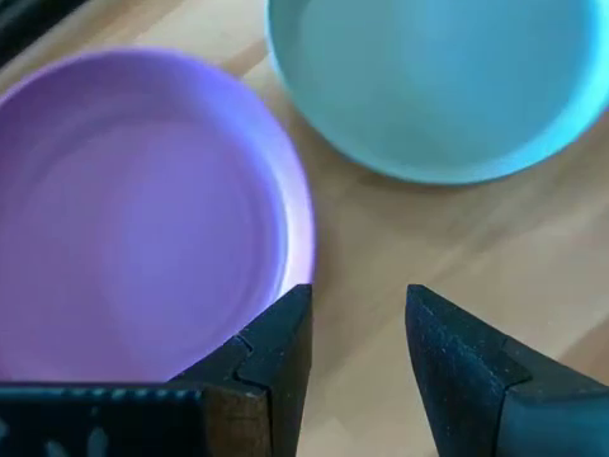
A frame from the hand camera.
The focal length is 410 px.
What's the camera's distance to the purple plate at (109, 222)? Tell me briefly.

It's about 0.234 meters away.

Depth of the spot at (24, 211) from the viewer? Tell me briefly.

About 0.231 meters.

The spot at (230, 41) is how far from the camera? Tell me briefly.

0.236 meters or so.

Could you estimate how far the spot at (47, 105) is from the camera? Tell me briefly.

The spot at (47, 105) sits about 0.228 meters away.

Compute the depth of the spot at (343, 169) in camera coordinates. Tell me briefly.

Maybe 0.222 meters.

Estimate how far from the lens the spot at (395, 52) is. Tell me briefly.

Looks like 0.223 meters.

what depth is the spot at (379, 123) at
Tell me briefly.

0.218 meters or so.

